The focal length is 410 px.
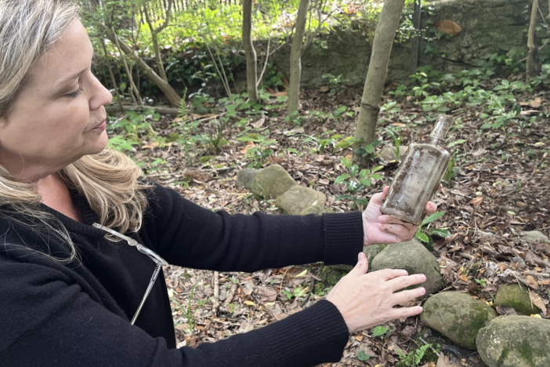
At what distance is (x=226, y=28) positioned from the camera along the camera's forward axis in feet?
23.0

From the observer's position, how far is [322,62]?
7.34 metres

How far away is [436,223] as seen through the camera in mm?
2982

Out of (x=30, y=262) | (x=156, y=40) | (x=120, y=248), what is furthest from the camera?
(x=156, y=40)

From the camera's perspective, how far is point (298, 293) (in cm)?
278

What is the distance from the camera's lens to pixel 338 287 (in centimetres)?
133

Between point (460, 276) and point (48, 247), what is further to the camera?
point (460, 276)

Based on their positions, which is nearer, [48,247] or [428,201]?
[48,247]

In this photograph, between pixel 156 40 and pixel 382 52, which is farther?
pixel 156 40

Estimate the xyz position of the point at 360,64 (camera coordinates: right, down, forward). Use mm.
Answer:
(1476, -2061, 7059)

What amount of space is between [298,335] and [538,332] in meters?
1.24

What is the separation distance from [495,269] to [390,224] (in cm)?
112

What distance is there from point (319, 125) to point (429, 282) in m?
3.67

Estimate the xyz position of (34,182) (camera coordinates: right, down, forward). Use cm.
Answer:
(-78, 0, 132)

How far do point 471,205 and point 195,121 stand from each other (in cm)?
447

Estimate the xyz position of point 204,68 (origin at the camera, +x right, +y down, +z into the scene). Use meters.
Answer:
(-1.30, -2.13, 7.55)

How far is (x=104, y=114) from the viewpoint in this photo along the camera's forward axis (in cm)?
130

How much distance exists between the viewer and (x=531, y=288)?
2230 mm

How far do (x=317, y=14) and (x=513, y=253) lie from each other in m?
5.08

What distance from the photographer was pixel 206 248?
173cm

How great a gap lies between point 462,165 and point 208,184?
259 centimetres

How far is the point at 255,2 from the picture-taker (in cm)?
664

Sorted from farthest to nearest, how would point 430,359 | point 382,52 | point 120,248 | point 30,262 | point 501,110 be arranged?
1. point 501,110
2. point 382,52
3. point 430,359
4. point 120,248
5. point 30,262
